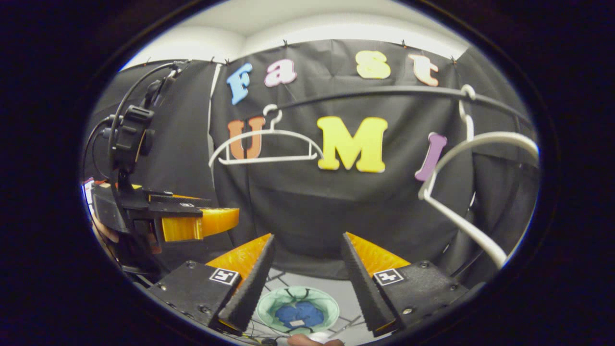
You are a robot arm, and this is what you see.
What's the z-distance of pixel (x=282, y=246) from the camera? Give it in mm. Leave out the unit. 963
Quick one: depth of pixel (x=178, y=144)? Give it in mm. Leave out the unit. 637
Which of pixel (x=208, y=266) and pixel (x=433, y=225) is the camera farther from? pixel (x=433, y=225)
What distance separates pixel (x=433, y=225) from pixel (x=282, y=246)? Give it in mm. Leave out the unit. 1006
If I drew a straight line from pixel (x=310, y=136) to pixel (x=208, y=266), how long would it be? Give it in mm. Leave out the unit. 769
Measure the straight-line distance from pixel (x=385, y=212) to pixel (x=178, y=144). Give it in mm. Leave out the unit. 1287
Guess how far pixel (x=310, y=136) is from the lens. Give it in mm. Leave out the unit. 771
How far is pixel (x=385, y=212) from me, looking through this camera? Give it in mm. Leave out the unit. 785
